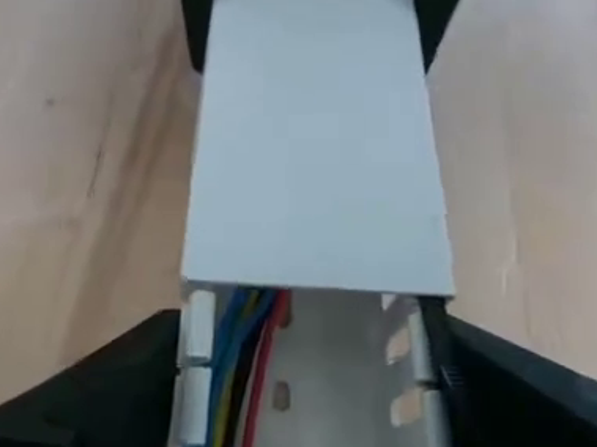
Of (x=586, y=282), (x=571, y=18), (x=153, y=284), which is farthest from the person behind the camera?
(x=571, y=18)

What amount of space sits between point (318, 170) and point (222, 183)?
0.068ft

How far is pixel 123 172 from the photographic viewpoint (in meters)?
0.158

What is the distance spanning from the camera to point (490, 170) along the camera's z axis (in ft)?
0.612

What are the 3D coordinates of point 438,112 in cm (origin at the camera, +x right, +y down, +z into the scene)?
(5.1, -4.0, 19.6)

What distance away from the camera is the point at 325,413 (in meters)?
0.132

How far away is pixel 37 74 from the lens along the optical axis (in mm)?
170

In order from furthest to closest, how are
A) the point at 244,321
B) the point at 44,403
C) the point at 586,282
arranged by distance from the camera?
the point at 586,282, the point at 244,321, the point at 44,403

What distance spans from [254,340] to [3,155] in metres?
0.103

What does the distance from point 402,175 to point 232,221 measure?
38mm

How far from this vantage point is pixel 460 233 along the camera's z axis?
0.560ft

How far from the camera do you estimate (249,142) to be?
11.2cm

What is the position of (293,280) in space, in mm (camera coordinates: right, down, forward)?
(-1, 11, 97)

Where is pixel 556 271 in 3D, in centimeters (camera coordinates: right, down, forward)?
(8.1, 1.6, 17.1)

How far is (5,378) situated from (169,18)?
142mm

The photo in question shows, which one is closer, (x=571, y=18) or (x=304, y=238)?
(x=304, y=238)

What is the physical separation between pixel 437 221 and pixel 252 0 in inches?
2.92

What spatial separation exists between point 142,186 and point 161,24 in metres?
0.073

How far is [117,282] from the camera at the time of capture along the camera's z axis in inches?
5.49

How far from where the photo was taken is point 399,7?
138 millimetres

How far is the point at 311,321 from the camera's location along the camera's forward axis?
0.470 ft

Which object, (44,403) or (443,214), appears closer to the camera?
(44,403)

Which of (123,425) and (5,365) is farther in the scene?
(5,365)
